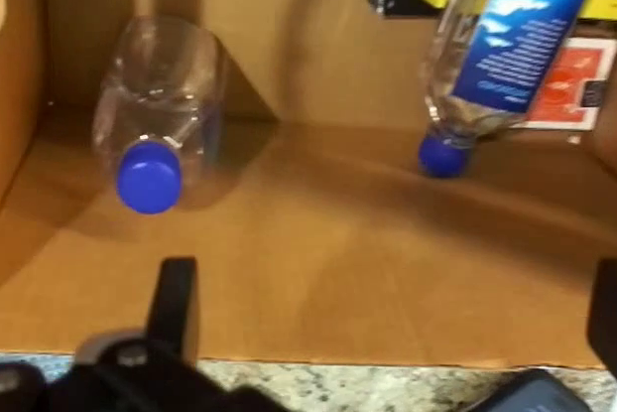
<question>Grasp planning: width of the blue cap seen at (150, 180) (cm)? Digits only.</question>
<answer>3.0</answer>
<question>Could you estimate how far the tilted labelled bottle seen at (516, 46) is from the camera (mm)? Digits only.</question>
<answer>393</answer>
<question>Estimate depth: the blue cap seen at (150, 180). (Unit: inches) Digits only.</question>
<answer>13.2</answer>
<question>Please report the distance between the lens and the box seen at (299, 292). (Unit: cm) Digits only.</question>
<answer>32.8</answer>
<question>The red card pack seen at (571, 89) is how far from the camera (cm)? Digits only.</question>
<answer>48.3</answer>
